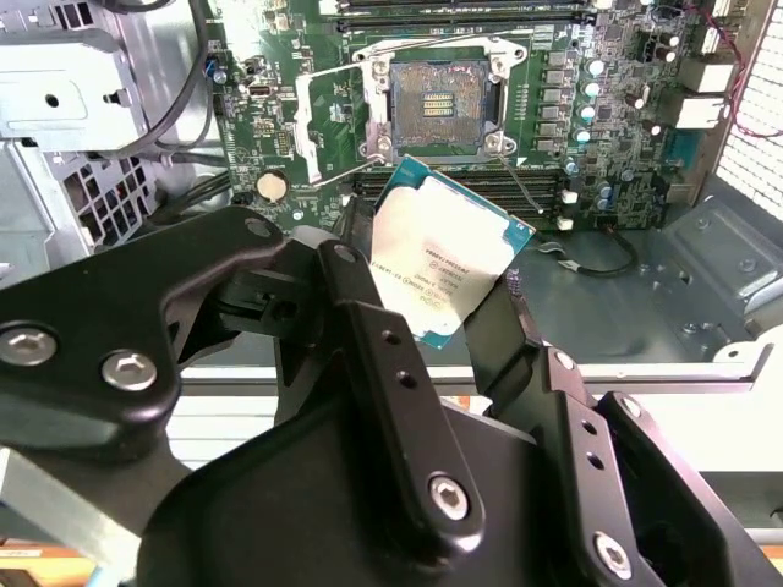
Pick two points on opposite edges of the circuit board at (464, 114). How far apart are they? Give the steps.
Real size ≈ 29.3 cm
Edge pixels: (217, 114), (704, 114)
Size in the image = 704 − 217 = 487 px
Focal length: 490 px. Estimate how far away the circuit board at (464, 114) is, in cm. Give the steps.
Depth = focal length × real size ÷ size in the image = 490 × 29.3 ÷ 487 = 29.5 cm
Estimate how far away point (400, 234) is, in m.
0.141
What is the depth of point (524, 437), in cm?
9.4
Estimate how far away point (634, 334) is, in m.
0.255
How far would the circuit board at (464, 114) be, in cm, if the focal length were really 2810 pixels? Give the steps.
Depth = focal length × real size ÷ size in the image = 2810 × 29.3 ÷ 487 = 169.1 cm
